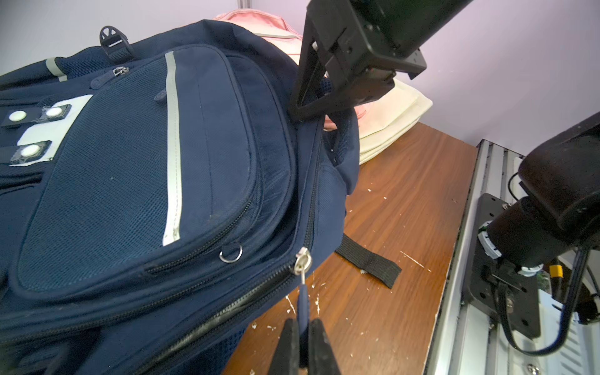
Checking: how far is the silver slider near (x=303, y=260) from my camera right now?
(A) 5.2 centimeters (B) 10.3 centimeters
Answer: (B) 10.3 centimeters
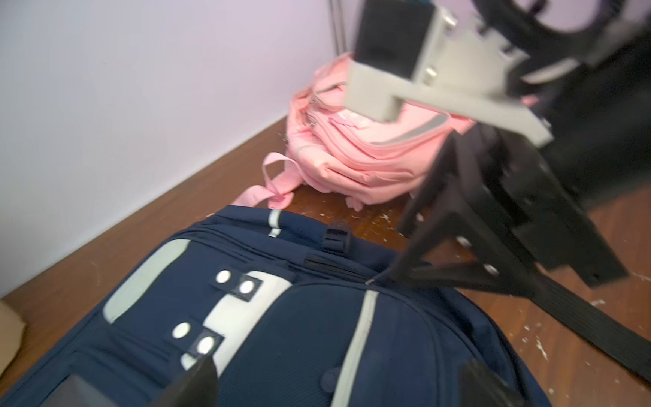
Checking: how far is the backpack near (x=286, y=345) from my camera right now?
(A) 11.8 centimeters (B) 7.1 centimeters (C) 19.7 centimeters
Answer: (C) 19.7 centimeters
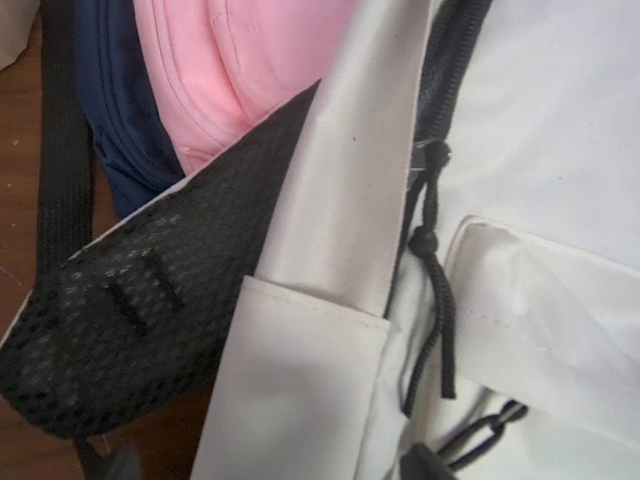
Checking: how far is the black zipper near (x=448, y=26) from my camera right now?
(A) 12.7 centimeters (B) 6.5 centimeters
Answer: (A) 12.7 centimeters
